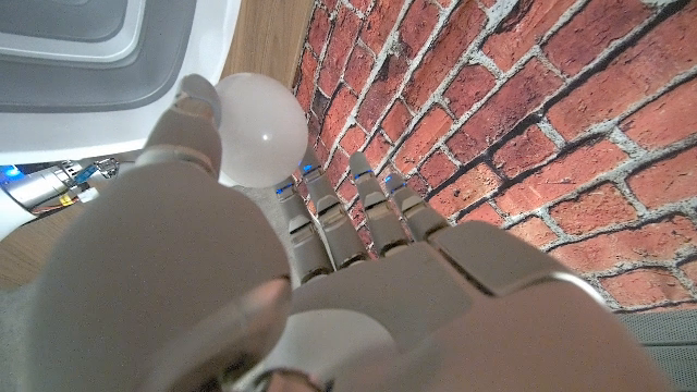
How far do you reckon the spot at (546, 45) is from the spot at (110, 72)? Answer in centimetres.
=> around 53.5 centimetres
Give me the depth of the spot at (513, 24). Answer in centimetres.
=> around 34.4 centimetres
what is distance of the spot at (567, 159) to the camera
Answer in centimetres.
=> around 37.0 centimetres
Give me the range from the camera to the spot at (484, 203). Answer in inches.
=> around 19.4 inches
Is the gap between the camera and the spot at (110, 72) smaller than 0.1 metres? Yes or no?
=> no
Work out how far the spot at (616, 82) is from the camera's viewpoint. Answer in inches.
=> around 12.0 inches
